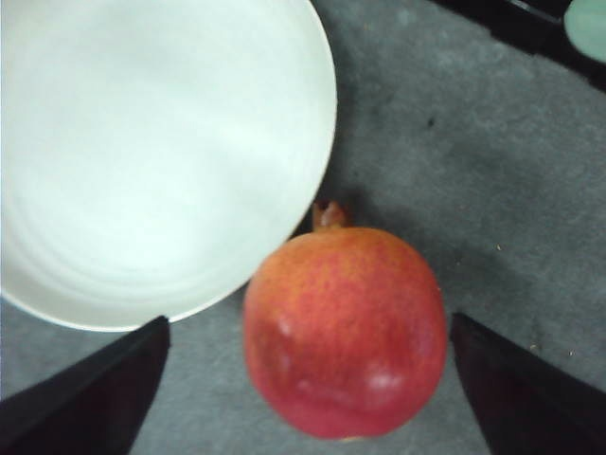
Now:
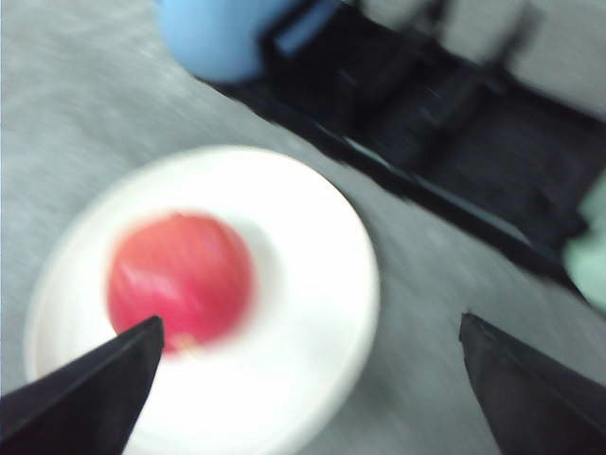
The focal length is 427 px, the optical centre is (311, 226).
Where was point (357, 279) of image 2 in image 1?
[312, 75]
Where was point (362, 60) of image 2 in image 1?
out of view
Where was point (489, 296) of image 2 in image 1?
[467, 78]
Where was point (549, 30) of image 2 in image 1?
out of view
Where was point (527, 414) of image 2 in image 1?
on the gripper
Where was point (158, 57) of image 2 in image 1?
out of view
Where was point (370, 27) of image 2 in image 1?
out of view
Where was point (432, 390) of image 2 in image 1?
[404, 190]
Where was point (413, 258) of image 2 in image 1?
[378, 43]
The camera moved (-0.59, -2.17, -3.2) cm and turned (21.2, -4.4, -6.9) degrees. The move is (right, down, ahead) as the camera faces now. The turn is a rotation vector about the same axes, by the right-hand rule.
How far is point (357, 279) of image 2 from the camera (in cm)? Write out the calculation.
Same point in image 1: (312, 75)
Lens distortion: small
Without the rotation = (312, 75) rotated by (-21.2, 4.4, 6.9) degrees = (352, 241)
Disparity in y = 241 - 279 = -38 px
Pixels from centre = 241 - 226 = 15 px
Depth = (focal length · move down - pixels from centre · move ahead) / disparity = (427 · (-2.17) - 15 · (-3.2)) / (-38) = (-926.59 - (-48)) / (-38) = -878.59 / (-38) = 23.1 cm
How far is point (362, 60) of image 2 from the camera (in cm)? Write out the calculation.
Same point in image 1: out of view, so can't triangulate
Estimated depth ≈ 31.4 cm
